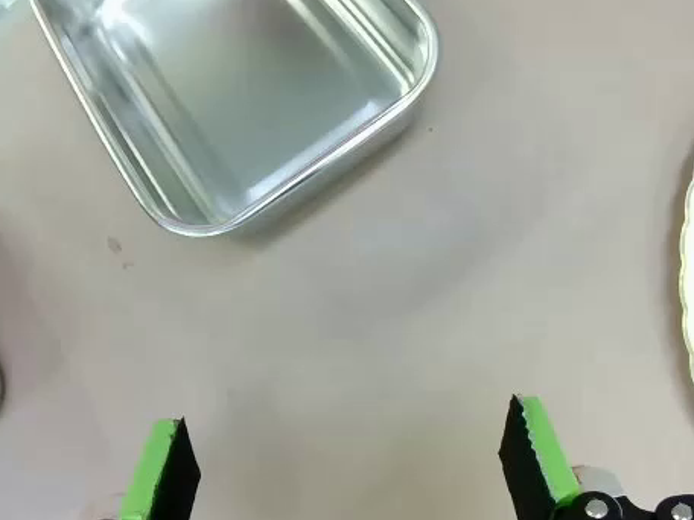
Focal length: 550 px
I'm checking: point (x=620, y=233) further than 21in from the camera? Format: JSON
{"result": false}
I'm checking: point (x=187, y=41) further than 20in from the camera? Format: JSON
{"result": false}
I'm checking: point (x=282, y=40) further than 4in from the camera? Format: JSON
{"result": true}
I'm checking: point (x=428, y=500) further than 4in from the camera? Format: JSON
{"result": true}
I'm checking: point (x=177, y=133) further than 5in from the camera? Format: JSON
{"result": true}
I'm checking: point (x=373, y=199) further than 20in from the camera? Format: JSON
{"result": false}
